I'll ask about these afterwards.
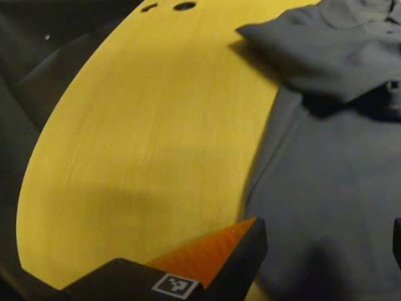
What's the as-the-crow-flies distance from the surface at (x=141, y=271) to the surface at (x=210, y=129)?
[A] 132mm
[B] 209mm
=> B
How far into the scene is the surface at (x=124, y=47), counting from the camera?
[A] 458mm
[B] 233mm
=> A
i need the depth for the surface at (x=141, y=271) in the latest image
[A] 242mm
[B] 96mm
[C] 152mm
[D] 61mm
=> B
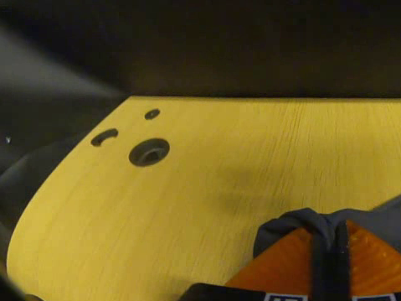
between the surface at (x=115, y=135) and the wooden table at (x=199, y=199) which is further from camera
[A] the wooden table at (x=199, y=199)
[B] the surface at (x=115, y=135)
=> B
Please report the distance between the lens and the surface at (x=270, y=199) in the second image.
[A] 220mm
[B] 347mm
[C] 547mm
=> A
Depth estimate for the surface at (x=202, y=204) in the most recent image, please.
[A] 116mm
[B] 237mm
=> B
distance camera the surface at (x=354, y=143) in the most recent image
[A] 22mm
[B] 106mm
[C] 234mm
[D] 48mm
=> C
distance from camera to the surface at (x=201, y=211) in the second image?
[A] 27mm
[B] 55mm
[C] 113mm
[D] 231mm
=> D
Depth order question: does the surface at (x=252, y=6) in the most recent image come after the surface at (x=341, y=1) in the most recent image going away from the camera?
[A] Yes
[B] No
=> A
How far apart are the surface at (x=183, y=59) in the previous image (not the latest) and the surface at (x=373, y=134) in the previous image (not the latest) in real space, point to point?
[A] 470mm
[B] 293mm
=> B
